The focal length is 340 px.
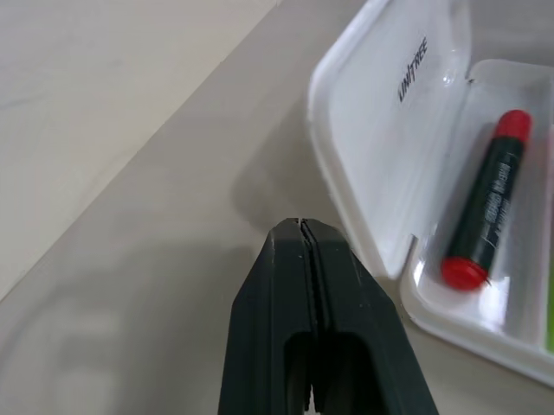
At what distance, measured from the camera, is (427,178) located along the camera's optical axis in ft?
0.500

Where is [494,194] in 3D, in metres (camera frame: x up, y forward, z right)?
(0.006, 0.139, 0.090)

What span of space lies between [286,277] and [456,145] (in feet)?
0.478

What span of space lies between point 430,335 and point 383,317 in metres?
0.080

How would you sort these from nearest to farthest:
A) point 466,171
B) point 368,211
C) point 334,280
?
point 334,280 → point 368,211 → point 466,171

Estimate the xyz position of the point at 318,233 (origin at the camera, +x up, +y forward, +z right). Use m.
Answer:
(-0.006, 0.078, 0.010)

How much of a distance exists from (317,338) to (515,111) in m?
0.174

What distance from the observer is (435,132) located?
16.5 cm

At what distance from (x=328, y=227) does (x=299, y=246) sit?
0.050ft

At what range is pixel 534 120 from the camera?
17.5cm

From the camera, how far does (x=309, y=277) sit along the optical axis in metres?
0.067

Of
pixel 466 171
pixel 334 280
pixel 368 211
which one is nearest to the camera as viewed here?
pixel 334 280

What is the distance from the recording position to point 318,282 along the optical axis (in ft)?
0.215

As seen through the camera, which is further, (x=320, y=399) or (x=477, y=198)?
(x=477, y=198)

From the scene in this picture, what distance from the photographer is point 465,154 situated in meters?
0.169

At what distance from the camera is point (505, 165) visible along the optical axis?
0.148 metres

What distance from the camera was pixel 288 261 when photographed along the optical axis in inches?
2.71

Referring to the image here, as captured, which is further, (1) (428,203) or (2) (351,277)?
(1) (428,203)

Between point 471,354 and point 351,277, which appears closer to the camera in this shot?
point 351,277

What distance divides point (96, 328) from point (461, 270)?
0.492 feet

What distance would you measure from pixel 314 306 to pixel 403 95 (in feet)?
0.339

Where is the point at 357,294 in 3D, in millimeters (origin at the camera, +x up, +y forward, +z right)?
(-16, 63, 15)

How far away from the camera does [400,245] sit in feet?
0.435
